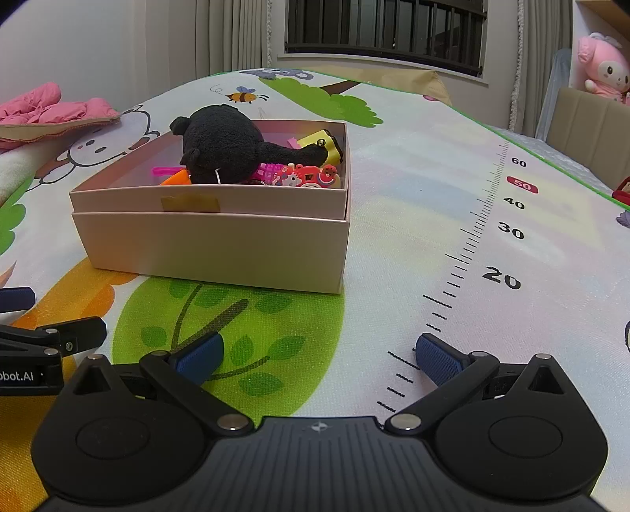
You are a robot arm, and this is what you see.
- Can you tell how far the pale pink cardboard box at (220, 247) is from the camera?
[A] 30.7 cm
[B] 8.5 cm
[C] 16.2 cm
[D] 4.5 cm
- [C]
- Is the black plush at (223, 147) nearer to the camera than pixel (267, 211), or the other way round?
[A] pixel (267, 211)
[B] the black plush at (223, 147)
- [A]
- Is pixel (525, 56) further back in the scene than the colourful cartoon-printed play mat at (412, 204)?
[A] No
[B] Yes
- [B]
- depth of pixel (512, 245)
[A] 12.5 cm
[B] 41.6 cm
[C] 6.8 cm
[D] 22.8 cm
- [D]
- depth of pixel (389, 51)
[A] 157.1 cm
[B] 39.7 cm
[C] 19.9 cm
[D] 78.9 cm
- [A]
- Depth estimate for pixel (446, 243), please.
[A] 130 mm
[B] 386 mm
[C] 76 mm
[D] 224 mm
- [D]
